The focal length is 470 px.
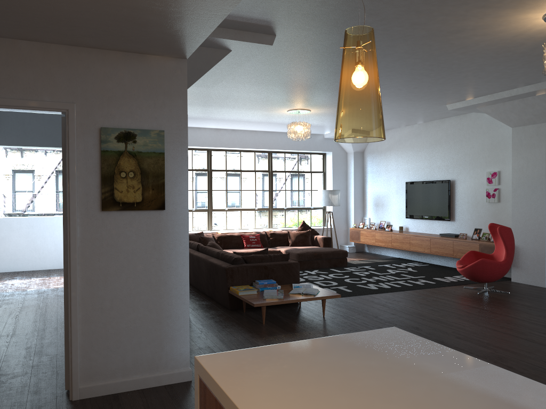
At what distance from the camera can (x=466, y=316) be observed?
18.4 feet

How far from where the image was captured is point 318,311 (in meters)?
5.88

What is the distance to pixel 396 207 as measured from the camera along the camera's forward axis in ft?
35.9

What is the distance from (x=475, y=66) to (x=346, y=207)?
683 cm

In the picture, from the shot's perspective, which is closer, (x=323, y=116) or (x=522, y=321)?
(x=522, y=321)

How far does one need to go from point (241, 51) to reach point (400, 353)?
3787mm

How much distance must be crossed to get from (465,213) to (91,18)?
800 centimetres

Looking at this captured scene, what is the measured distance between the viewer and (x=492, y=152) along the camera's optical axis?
27.9 ft

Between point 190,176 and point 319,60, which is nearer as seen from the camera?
point 319,60

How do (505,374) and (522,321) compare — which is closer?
(505,374)

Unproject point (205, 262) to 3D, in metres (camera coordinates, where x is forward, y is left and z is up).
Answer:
(6.69, 0.96, -0.82)

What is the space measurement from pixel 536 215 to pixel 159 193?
631 cm

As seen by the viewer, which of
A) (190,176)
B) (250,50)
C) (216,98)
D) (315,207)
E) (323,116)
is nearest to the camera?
(250,50)

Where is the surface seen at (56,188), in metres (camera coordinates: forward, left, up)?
(24.05, 11.00, 0.80)

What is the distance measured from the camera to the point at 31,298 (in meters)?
6.72

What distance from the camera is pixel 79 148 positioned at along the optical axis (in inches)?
132

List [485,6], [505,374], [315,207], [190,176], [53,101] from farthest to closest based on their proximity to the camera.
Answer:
[315,207]
[190,176]
[485,6]
[53,101]
[505,374]

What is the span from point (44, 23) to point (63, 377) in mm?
2650

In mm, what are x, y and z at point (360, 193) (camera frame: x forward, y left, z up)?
(12095, -2244, 280)

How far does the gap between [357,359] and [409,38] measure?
3861 millimetres

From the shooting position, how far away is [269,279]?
20.1ft

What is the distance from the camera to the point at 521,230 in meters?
7.66

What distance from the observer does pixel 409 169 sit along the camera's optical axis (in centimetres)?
1054
